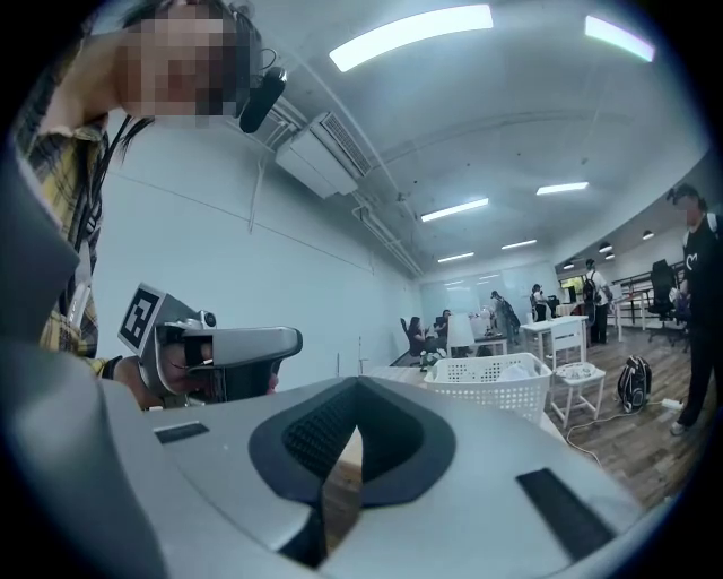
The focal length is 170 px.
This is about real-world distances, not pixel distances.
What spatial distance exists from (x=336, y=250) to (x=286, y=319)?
137.6 centimetres

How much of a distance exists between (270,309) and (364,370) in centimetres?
190.8

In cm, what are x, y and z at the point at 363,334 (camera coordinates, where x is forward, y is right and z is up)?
(284.9, 4.2, -79.8)

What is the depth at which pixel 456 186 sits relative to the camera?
7.966 feet

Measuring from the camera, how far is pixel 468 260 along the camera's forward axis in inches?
189.62

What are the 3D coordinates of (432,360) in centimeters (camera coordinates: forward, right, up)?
(95.7, 43.9, -44.7)

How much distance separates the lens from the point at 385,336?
11.866 ft

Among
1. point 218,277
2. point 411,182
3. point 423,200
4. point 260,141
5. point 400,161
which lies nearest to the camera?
point 218,277

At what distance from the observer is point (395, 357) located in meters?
3.917

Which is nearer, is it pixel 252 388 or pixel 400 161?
pixel 252 388

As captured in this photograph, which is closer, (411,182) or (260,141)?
(260,141)

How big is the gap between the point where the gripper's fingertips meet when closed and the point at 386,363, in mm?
3740

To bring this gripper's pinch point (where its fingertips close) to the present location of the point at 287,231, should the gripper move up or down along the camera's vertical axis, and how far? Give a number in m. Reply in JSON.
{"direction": "up", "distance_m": 0.703}

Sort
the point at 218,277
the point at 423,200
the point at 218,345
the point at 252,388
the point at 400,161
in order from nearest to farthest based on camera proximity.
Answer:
the point at 218,345
the point at 252,388
the point at 218,277
the point at 400,161
the point at 423,200

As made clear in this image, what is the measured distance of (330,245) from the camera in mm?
2503

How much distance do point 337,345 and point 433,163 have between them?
2.915 metres

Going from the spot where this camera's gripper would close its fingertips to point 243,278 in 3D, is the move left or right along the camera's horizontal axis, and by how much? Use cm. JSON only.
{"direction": "left", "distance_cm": 100.5}

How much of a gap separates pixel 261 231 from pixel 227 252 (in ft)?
1.439

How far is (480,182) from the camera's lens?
2.297m

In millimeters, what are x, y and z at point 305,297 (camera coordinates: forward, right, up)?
(1922, -640, -122)

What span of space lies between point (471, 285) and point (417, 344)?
3.073 metres

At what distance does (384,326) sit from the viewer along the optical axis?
3.660 m

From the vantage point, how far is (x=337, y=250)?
262.1 centimetres

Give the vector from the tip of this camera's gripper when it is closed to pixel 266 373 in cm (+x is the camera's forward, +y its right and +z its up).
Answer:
(3.3, -8.3, -2.9)

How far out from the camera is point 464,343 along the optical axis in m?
0.730

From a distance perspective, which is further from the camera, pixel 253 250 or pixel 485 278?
pixel 485 278

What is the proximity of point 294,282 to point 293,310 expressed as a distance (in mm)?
314
